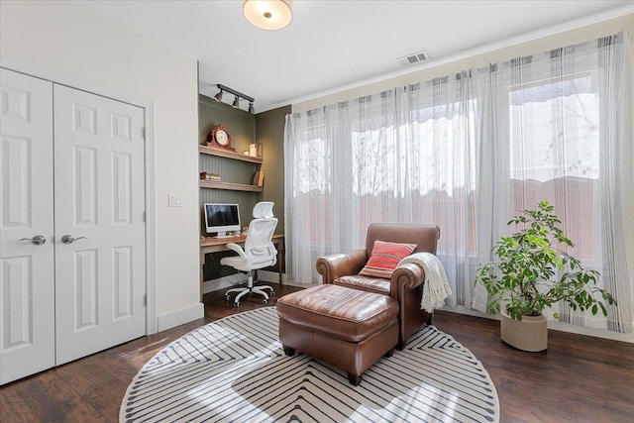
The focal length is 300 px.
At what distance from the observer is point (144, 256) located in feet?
8.93

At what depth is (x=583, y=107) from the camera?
2.54m

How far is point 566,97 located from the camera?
2605mm

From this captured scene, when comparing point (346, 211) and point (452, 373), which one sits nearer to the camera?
point (452, 373)

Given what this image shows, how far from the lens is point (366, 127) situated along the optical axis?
3.73 metres

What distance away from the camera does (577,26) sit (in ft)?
8.46

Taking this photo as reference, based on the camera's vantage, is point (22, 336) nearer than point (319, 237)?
Yes

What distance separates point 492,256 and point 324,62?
262cm

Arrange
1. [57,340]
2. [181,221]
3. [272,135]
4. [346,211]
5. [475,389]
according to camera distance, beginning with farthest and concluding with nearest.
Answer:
[272,135] > [346,211] > [181,221] > [57,340] > [475,389]

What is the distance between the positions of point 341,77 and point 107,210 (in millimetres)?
2829

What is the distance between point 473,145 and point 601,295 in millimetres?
1643

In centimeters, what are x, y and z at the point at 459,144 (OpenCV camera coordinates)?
(145, -69, 310)

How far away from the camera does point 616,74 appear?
2420 millimetres

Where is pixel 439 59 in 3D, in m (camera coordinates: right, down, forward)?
(1.30, -1.61, 3.22)

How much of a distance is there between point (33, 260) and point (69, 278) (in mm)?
266

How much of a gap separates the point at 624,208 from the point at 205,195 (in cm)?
435

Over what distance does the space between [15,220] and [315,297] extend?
2075 millimetres

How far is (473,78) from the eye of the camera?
3.02 m

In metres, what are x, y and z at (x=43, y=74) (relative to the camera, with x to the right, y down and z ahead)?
(-1.91, -0.96, 2.12)

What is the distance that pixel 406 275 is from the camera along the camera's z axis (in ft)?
7.25

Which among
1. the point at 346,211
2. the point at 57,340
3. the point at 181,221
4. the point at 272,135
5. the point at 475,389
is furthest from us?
the point at 272,135

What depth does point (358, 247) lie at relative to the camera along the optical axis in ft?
12.6

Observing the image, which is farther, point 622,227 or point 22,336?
point 622,227
